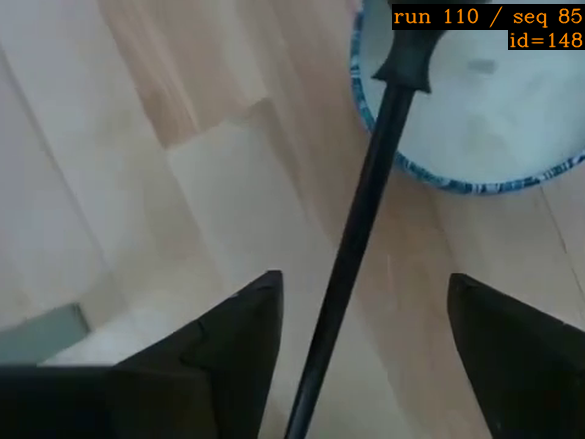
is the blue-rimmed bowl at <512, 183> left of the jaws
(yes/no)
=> No
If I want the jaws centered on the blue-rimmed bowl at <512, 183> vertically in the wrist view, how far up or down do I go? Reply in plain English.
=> Approximately 35 millimetres up.
